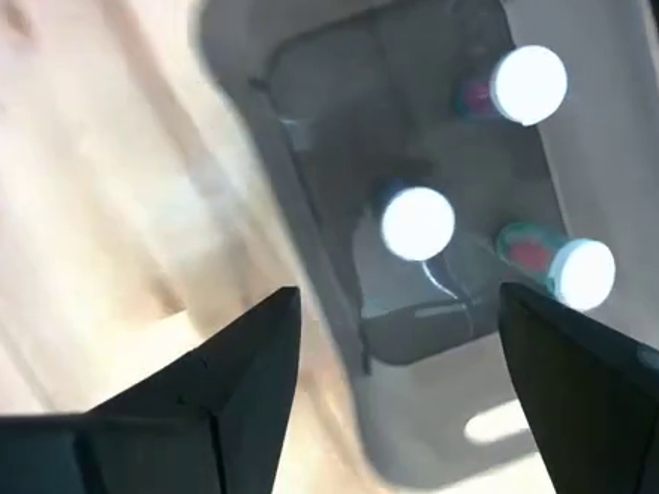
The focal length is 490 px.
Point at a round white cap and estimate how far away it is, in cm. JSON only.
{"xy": [584, 265], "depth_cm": 18.5}
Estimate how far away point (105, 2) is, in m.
0.218
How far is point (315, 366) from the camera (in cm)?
25.8
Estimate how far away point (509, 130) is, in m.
0.245
